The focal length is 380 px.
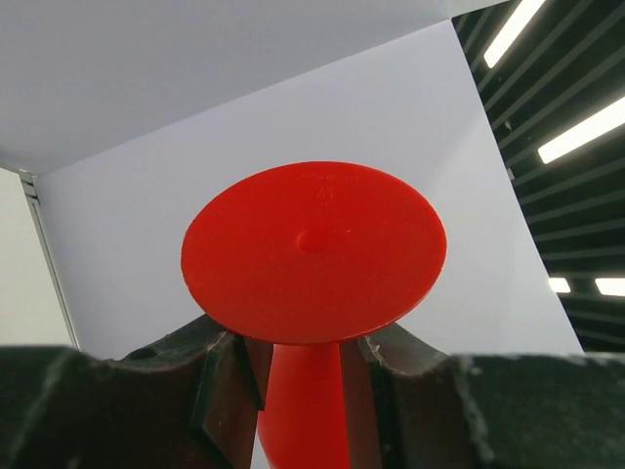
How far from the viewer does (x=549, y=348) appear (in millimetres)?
779

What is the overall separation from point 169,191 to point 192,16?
34.9 cm

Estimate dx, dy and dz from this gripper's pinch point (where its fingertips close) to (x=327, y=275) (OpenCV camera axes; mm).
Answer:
(7, -7, -51)

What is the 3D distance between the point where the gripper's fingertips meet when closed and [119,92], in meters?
0.661

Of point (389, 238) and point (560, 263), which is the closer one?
point (389, 238)

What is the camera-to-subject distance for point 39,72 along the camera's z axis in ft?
1.805

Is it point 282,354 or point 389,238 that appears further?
point 282,354

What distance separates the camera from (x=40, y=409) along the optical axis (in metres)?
0.031

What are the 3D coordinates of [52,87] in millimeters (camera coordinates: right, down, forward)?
(-410, -233, 585)

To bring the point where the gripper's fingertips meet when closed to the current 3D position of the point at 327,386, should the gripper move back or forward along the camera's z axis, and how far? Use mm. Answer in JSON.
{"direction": "back", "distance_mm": 19}

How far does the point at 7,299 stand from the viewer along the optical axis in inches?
22.78

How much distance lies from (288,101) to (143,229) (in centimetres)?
40.2

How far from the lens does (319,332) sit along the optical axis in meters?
0.086

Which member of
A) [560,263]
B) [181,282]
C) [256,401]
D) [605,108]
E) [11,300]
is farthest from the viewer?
[560,263]

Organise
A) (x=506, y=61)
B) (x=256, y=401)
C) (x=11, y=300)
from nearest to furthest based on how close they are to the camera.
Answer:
(x=256, y=401)
(x=11, y=300)
(x=506, y=61)

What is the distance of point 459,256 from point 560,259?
2432 mm

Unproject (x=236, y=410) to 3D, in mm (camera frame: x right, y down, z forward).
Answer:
(-17, 37, 80)

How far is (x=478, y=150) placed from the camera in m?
0.799

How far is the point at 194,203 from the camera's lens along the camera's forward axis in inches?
30.95

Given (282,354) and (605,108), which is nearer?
(282,354)

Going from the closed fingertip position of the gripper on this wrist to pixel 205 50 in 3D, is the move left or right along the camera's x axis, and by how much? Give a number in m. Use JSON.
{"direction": "left", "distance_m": 0.182}

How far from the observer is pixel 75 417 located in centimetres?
3.4

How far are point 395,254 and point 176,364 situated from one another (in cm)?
6.2

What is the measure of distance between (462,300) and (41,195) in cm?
90.0

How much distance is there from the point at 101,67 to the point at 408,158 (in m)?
0.575

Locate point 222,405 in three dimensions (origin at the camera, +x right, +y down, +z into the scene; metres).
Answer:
(-0.017, 0.030, 0.068)

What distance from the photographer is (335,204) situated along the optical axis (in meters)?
0.117
